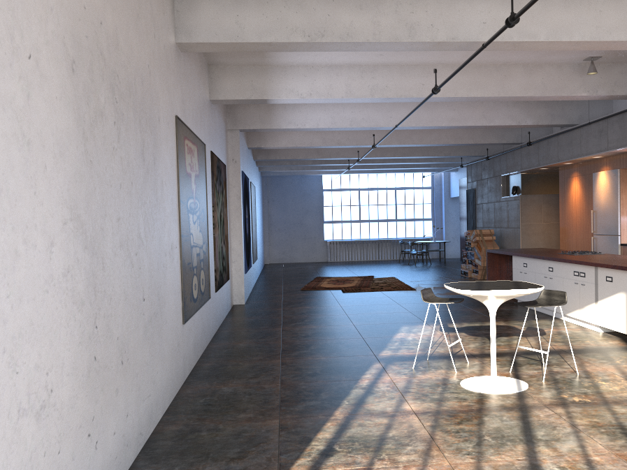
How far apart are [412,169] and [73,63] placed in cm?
2142

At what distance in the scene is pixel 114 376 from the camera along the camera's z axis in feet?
12.5

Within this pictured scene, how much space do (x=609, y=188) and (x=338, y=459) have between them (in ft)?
31.6

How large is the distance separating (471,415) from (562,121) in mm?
9361

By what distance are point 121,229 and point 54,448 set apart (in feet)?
5.34

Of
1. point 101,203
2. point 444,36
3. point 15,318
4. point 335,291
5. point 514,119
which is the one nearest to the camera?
point 15,318

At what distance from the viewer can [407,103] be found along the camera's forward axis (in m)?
12.4

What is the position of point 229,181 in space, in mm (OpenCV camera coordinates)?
(-1659, -1064, 12344)

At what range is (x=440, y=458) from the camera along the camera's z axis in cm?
402

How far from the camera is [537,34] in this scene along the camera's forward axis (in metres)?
6.61

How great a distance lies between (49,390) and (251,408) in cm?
273

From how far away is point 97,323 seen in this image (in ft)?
11.5

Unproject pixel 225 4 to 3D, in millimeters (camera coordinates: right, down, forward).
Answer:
(-907, -2375, 6455)

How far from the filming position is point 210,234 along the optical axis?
886 cm

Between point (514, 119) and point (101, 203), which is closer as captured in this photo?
point (101, 203)

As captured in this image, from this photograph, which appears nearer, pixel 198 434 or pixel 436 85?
pixel 198 434

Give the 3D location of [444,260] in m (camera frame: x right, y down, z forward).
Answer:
(4.88, 0.94, 22.92)

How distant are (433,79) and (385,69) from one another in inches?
30.0

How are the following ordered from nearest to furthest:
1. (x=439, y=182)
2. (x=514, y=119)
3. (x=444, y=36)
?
(x=444, y=36) < (x=514, y=119) < (x=439, y=182)

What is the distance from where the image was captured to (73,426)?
3.05 metres

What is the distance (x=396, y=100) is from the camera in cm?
974

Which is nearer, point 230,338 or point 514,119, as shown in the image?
point 230,338

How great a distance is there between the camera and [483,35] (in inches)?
259
